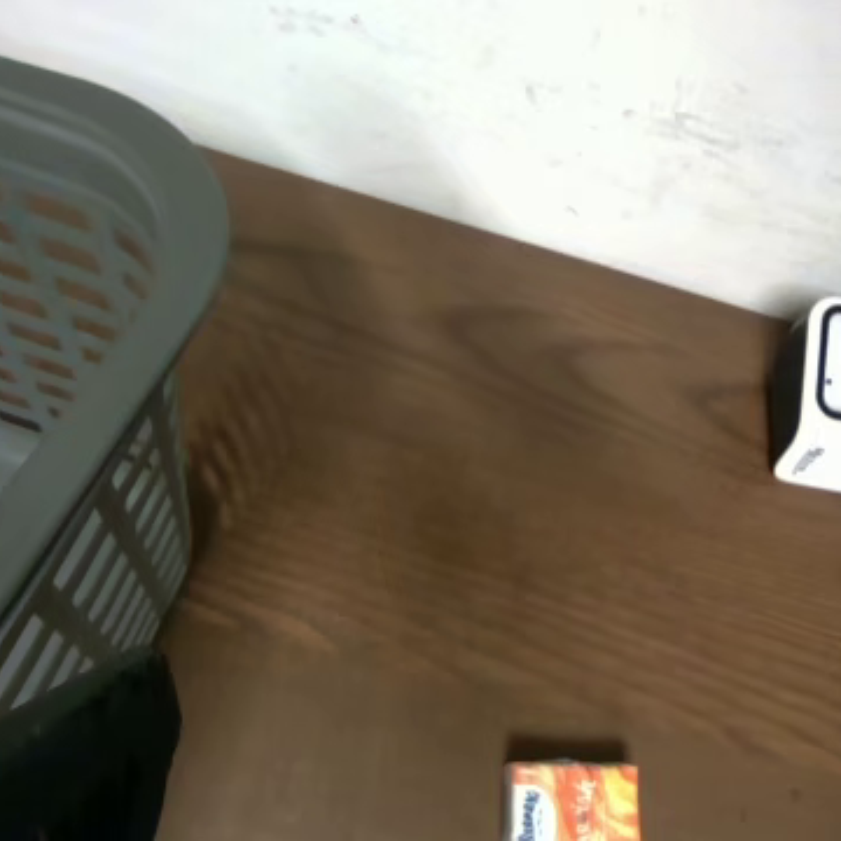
the orange box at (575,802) side relative to gripper (left/right): Right
finger alignment to the grey plastic basket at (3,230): 23.6 centimetres left, 0.1 centimetres up
axial distance tip to the orange box: 20.3 centimetres
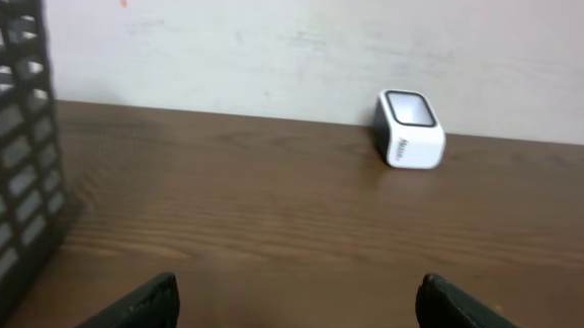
the grey plastic lattice basket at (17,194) side relative to gripper (left/right): Left
axial distance tip to the grey plastic lattice basket: 12.6 centimetres
